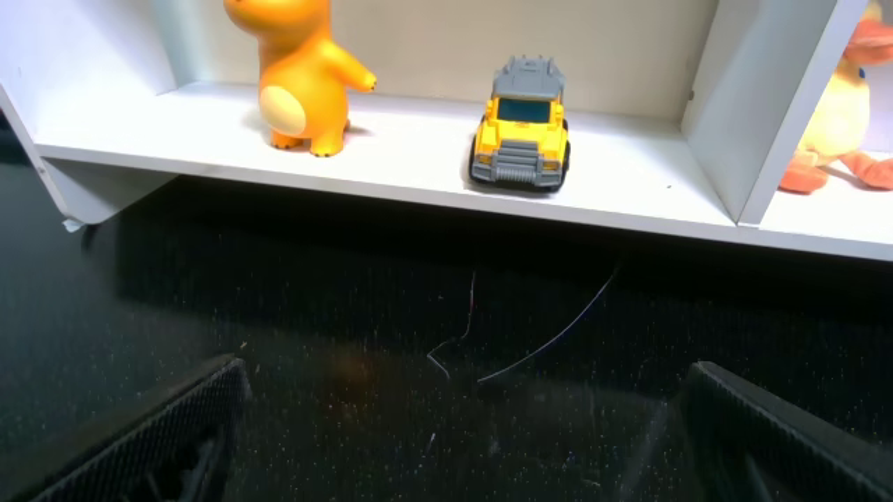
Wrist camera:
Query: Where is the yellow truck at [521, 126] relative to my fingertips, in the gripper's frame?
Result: Right: 0.037m / up: 0.021m / forward: 0.206m.
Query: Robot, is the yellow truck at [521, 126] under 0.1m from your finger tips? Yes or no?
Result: No.
